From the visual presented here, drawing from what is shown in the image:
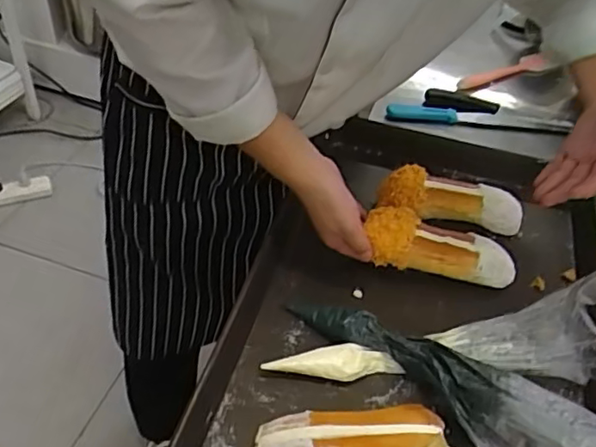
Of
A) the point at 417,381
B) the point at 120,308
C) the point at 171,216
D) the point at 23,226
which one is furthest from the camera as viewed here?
the point at 23,226

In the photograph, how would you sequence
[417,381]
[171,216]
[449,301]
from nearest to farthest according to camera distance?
[417,381]
[449,301]
[171,216]

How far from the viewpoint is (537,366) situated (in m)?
0.636

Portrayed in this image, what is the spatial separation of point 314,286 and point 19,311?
4.582 ft

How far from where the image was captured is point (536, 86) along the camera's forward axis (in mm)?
1095

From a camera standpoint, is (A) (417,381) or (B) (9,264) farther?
(B) (9,264)

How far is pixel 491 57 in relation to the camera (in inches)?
50.18

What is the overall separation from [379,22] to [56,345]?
4.898 feet

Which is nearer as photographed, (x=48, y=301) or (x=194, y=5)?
(x=194, y=5)

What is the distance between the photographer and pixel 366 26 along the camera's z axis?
2.001ft

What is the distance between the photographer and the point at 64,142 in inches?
99.77

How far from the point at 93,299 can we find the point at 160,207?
3.198ft

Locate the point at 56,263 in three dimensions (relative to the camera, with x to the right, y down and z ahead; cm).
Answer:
(-75.3, 12.5, 191.0)

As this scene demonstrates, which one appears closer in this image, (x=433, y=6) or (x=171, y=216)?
(x=433, y=6)

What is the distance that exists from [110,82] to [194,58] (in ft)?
1.045

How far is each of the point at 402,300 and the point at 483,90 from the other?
52.5 centimetres

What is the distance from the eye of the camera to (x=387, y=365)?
65.2cm

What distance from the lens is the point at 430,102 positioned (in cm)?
106.3

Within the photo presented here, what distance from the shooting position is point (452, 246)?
0.729 metres

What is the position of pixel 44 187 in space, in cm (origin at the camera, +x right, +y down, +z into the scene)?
(-93.0, -13.1, 224.7)

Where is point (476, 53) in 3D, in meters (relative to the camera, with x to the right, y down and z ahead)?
(0.368, -0.351, 1.266)

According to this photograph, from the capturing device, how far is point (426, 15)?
2.041 ft

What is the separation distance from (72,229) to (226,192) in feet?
4.273
